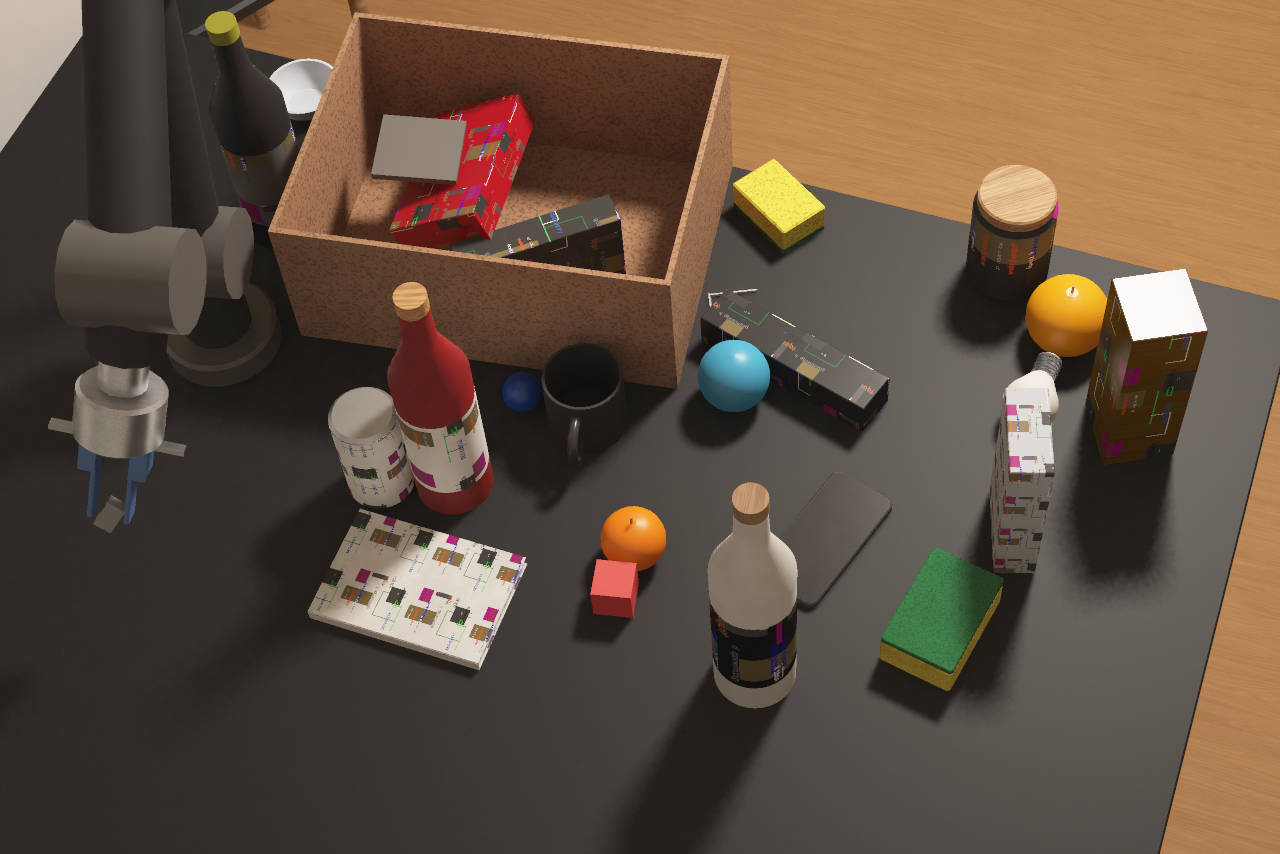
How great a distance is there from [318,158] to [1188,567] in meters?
0.95

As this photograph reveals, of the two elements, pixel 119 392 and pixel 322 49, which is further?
pixel 322 49

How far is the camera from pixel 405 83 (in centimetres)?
225.2

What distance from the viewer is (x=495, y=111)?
2184 millimetres

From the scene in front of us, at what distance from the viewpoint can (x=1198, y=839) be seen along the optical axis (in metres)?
2.63

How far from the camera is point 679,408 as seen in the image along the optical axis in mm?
2085

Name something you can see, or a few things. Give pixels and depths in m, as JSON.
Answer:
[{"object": "box", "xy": [799, 360], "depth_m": 2.060}, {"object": "sponge", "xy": [778, 206], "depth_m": 2.176}]

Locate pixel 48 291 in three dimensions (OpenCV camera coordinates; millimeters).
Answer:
(-630, -144, 2216)

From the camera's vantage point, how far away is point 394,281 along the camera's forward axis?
2048 mm

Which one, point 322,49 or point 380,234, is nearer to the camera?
point 380,234

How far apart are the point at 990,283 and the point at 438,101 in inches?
24.82

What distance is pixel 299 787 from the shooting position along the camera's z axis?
1.88 metres

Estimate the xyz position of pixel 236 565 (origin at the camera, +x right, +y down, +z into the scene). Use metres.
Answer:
(-0.390, 0.134, 2.012)

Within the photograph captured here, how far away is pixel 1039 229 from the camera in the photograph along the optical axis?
204.9 cm

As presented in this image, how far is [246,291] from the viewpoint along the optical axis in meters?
2.16

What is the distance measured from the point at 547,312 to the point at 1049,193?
50.9 cm

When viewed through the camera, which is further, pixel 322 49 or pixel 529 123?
pixel 322 49

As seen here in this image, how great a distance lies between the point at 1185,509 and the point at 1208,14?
1.68 metres
